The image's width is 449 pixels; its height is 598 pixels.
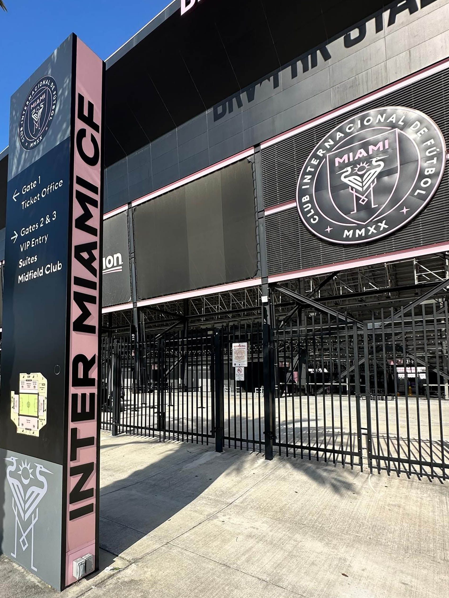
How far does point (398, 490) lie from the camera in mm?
5674

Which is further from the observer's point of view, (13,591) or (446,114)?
(446,114)

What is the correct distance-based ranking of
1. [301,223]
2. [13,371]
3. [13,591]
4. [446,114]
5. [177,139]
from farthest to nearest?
[177,139]
[301,223]
[446,114]
[13,371]
[13,591]

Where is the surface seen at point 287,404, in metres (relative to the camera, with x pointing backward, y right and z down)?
(-16.26, 2.72, 4.53)

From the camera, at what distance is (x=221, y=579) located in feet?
11.5

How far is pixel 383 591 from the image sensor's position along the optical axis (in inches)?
130

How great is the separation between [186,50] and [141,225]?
25.5 feet

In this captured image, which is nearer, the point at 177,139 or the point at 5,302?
the point at 5,302

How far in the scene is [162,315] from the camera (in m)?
26.5

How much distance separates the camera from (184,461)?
24.7ft

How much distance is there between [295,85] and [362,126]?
11.6 ft

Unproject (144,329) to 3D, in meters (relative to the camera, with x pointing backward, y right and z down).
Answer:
(-19.88, -4.19, 1.61)

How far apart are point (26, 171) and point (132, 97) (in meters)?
16.2

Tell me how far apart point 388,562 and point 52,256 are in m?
4.57

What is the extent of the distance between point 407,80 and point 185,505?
12.8 metres

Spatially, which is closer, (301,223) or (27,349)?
(27,349)

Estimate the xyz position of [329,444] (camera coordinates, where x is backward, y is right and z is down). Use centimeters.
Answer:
(-845, 234, 325)

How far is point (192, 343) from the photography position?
351 inches

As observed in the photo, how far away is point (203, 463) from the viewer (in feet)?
24.0

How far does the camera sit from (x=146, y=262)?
1843 cm

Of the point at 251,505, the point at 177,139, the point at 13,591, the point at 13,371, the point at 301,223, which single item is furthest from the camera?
the point at 177,139

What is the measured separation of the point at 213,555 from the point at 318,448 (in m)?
3.68

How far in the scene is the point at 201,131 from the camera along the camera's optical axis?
16847 mm
